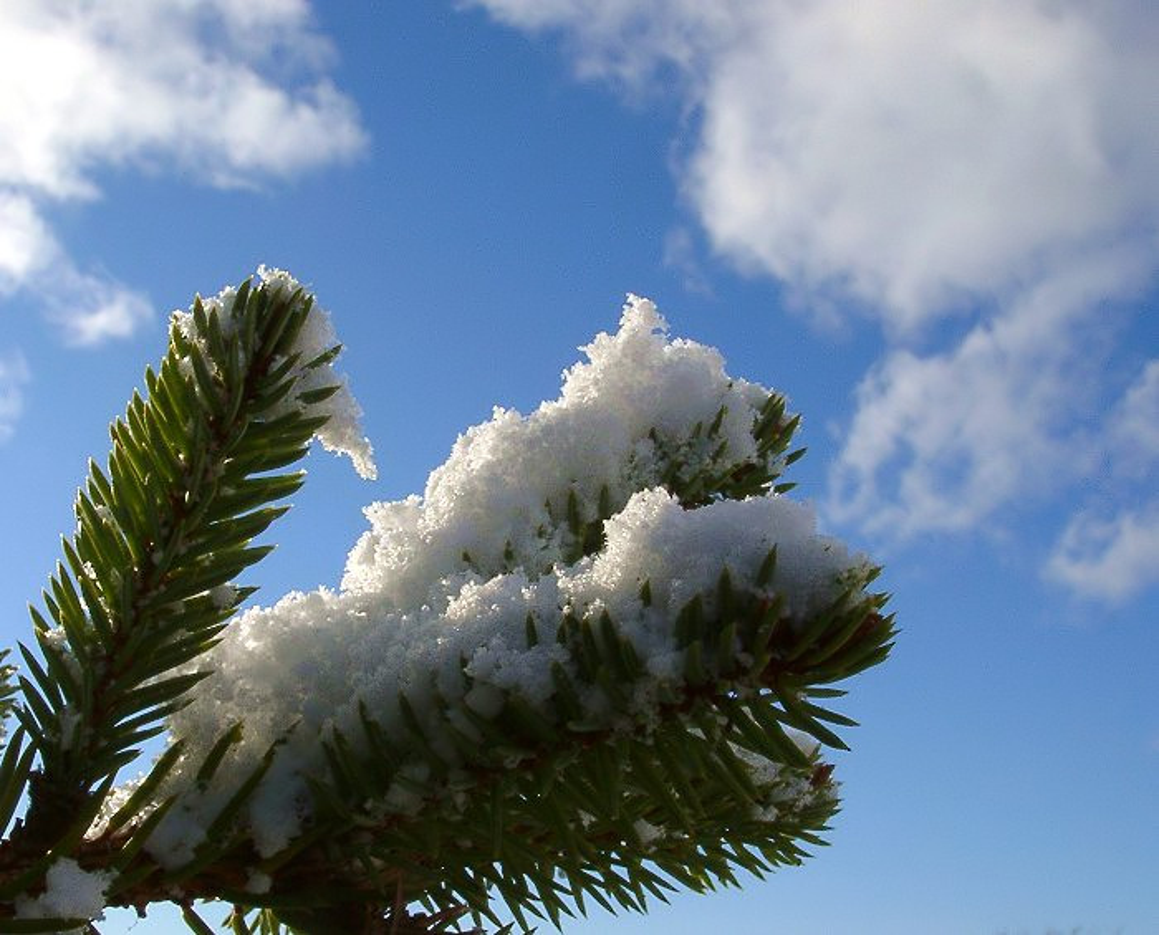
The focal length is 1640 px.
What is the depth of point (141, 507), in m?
0.266
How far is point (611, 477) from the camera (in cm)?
30.3
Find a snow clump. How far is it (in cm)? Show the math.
Pixel: (502, 580)
Edge pixels: (149, 848), (765, 401)
Span in pixels = sqrt((765 - 149)^2 + (848 - 401)^2) = 761 px
Physical span ≈ 12.5 cm
Distance = focal length * physical span / span in pixels = 1640 * 12.5 / 761 = 26.9 cm
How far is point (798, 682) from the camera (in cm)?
23.6
